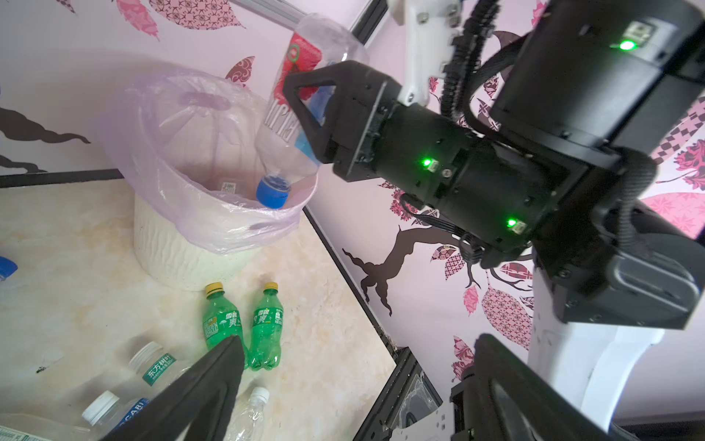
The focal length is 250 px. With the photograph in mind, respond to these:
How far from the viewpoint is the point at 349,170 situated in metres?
0.161

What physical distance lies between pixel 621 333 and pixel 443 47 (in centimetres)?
20.9

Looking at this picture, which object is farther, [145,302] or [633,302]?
[145,302]

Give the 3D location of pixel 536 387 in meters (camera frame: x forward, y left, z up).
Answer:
(0.066, -0.048, -0.045)

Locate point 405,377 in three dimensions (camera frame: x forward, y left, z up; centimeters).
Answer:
(70.1, -14.1, -44.7)

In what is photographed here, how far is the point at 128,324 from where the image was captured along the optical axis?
410mm

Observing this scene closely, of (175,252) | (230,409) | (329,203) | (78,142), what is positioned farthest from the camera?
(329,203)

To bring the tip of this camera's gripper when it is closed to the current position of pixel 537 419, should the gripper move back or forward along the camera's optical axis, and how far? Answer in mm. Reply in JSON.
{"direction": "back", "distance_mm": 31}

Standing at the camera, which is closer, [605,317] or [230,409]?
[230,409]

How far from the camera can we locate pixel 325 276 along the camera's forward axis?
0.724m

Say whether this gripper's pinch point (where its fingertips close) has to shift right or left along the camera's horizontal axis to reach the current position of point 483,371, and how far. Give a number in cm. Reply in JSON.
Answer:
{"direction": "right", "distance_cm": 4.6}

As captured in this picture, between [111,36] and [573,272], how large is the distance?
2.093 ft

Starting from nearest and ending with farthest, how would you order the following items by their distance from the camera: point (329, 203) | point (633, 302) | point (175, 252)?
point (633, 302)
point (175, 252)
point (329, 203)

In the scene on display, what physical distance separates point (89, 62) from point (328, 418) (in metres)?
0.750

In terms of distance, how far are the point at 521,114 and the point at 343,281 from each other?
0.689m

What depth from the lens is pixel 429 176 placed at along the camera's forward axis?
0.513 ft

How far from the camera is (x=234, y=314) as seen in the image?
18.29 inches

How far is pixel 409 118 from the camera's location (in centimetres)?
16.2

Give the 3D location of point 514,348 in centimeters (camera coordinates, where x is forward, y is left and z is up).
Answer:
(59.5, -38.3, -31.3)

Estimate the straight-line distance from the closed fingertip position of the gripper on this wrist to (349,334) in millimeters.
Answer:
631

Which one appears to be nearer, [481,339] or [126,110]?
[481,339]

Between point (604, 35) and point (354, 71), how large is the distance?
117 millimetres

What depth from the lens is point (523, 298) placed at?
0.565 meters

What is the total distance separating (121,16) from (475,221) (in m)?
0.569

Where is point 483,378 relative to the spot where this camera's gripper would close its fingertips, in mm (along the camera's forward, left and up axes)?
(-5, -46, -6)

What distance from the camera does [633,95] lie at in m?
0.108

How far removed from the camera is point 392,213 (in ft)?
2.333
